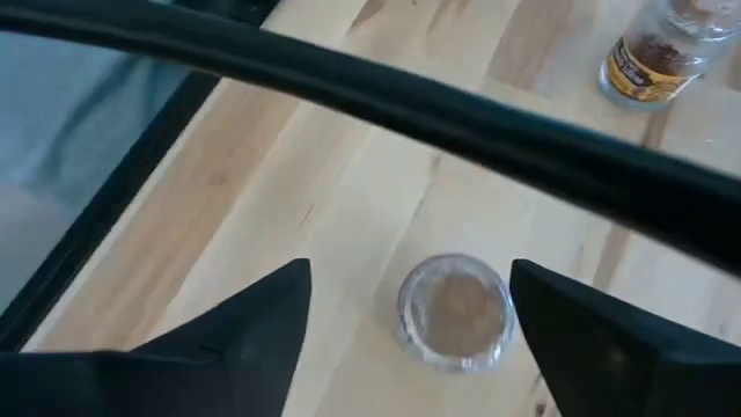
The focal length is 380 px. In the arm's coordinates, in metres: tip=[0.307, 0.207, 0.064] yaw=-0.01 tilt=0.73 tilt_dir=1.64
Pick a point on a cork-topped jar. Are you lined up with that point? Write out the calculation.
Cork-topped jar: at (455, 309)
Where the gripper would land if lowered straight down: (409, 304)
Error right in the picture ≈ 0.022 m
Error up in the picture ≈ -0.003 m
Picture right, in the arm's axes = (cos(yaw), sin(yaw)) = (cos(-0.01), sin(-0.01)) = (1.000, -0.010)
Picture up, in the arm's axes = (-sin(yaw), cos(yaw)) = (0.010, 1.000)
Move = error right × picture right + error up × picture up = 0.022 × (1.000, -0.010) + (-0.003) × (0.010, 1.000) = (0.022, -0.003) m
Goal = tip + move = (0.307, 0.207) + (0.022, -0.003) = (0.329, 0.204) m
Length of the move = √(0.022² + (-0.003)²) = 0.022 m
Lined up (within 0.02 m)? 0.022 ≥ 0.02, so no
